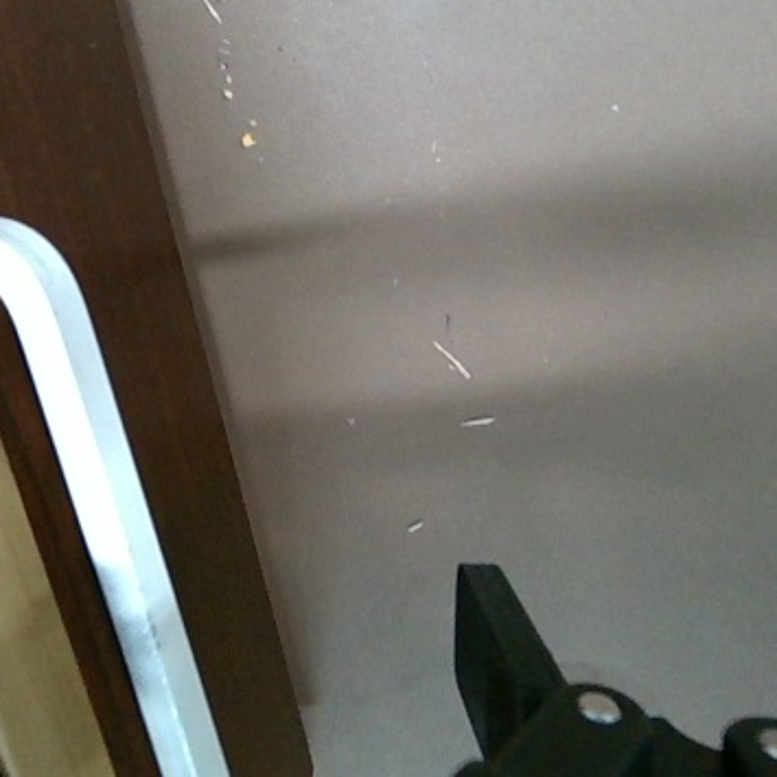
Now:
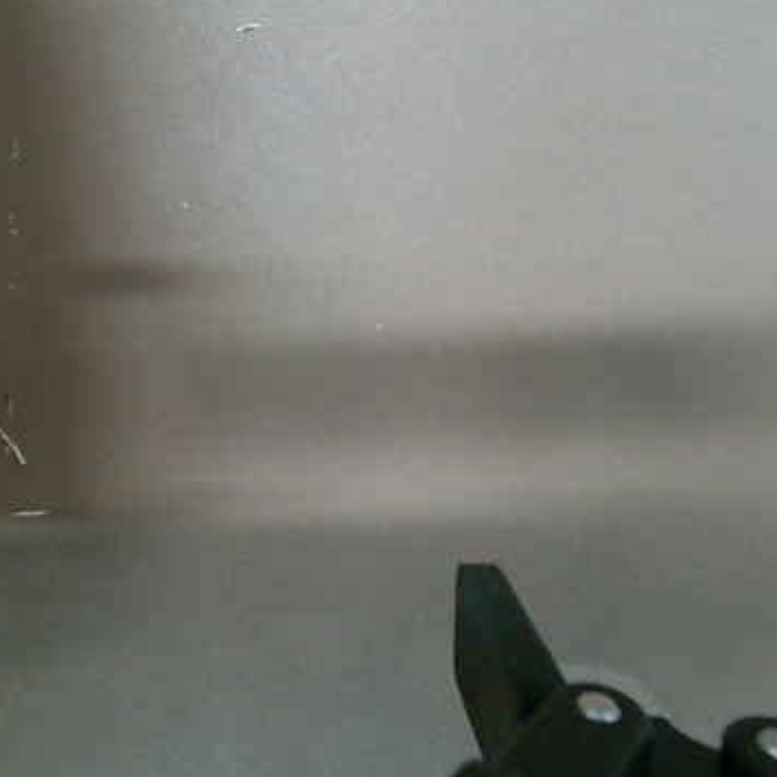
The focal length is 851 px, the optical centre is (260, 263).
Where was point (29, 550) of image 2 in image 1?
[481, 454]
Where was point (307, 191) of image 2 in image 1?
[755, 71]
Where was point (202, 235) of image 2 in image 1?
[641, 132]
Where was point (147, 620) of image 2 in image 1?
[605, 506]
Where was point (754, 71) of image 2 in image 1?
out of view
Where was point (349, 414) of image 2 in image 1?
out of view
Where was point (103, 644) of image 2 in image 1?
[562, 532]
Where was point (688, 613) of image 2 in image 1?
out of view
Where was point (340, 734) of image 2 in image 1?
out of view
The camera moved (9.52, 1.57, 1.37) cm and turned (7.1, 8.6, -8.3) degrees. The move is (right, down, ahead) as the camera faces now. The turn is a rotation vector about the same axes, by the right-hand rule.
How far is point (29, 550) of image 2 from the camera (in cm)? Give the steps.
Match in image 1: (481, 454)
Lens distortion: small
Without the rotation = (481, 454) rotated by (-7.1, -8.6, 8.3) degrees = (317, 584)
Parallax in x = 317 - 29 = 288 px
Pixels from centre = 317 - 260 = 57 px
Depth = (focal length * move right - pixels from centre * move ahead) / parallax = (851 * 9.52 - 57 * 1.37) / 288 = (8101.52 - 78.09) / 288 = 8023.43 / 288 = 27.9 cm
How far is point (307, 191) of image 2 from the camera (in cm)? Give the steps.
Match in image 1: (755, 71)
Lens distortion: small
Without the rotation = (755, 71) rotated by (-7.1, -8.6, 8.3) degrees = (604, 247)
Parallax in x = 604 - 307 = 297 px
Pixels from centre = 604 - 260 = 344 px
Depth = (focal length * move right - pixels from centre * move ahead) / parallax = (851 * 9.52 - 344 * 1.37) / 297 = (8101.52 - 471.28) / 297 = 7630.24 / 297 = 25.7 cm
